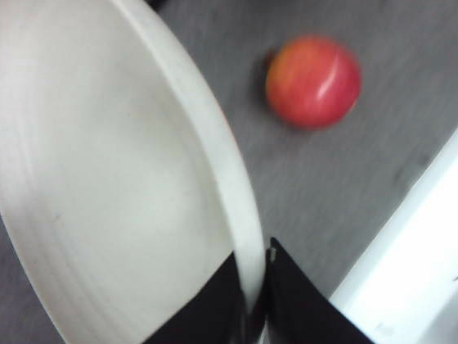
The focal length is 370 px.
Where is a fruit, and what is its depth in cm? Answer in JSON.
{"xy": [314, 74], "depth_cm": 29.6}
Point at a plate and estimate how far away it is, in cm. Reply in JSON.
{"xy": [118, 175], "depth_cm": 16.5}
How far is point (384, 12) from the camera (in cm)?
36.8
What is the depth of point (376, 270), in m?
0.35
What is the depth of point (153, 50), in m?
0.08
